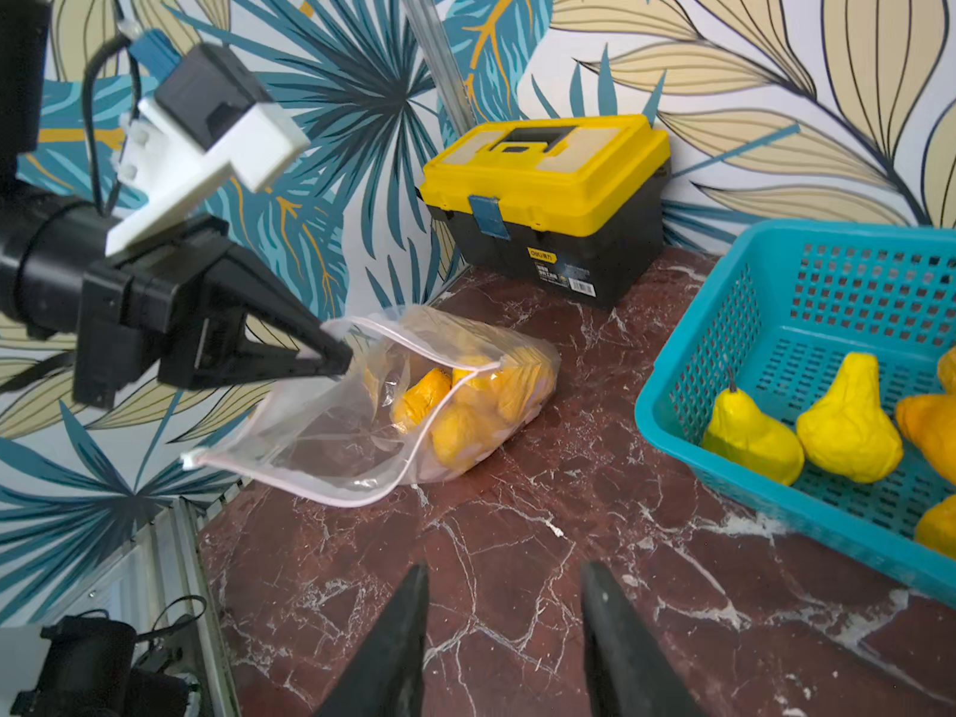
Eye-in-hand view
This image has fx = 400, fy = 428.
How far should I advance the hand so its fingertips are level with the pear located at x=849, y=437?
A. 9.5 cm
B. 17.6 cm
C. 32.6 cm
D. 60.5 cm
B. 17.6 cm
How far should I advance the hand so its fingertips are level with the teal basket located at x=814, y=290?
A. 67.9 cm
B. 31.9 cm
B. 31.9 cm
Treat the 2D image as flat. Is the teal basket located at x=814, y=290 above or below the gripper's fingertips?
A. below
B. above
B. above
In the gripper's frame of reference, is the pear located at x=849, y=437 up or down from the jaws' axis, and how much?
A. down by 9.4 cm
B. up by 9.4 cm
A. down by 9.4 cm
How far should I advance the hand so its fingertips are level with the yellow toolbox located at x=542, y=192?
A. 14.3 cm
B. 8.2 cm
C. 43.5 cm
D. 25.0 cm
C. 43.5 cm
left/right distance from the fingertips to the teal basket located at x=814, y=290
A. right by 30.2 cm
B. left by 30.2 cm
A. right by 30.2 cm
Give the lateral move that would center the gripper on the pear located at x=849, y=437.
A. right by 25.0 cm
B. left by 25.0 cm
A. right by 25.0 cm
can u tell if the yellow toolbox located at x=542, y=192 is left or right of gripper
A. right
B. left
A. right
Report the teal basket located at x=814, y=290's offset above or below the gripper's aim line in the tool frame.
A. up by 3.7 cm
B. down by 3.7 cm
B. down by 3.7 cm
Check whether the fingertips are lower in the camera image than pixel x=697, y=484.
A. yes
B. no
A. yes
